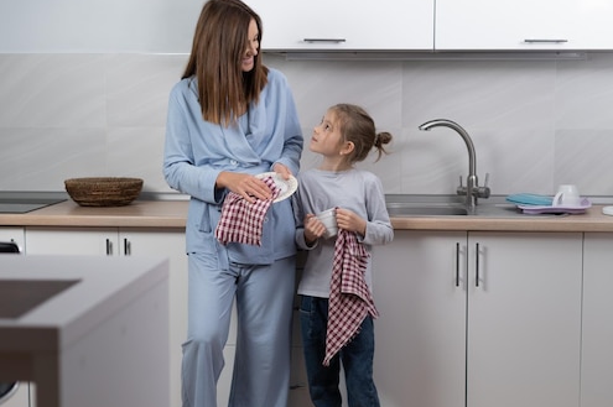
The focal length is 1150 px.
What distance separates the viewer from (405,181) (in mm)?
3969

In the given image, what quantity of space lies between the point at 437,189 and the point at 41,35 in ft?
4.87

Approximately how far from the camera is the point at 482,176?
3.95 m

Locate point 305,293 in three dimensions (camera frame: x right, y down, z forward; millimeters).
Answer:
(-4, 266, 3377)

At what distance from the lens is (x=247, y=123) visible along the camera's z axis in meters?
3.28

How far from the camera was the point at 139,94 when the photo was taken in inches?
158

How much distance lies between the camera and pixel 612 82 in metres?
3.90

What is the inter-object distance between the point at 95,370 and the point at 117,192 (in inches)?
90.4

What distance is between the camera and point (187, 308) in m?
3.56

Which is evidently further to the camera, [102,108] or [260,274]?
[102,108]

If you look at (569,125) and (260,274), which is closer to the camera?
(260,274)

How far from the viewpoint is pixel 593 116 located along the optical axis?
391 centimetres

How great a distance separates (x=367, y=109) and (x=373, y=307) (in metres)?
0.88

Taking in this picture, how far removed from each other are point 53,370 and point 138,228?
221 cm

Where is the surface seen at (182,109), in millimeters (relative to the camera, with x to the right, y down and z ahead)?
(-352, -267, 3272)

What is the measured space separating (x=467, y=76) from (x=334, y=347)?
3.81ft

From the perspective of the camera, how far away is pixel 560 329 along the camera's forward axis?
11.5ft

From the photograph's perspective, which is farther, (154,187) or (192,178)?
(154,187)

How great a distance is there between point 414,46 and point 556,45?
0.44m

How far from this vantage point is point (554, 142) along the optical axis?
3.93 m

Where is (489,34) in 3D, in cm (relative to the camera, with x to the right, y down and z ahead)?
(57, -53, 358)
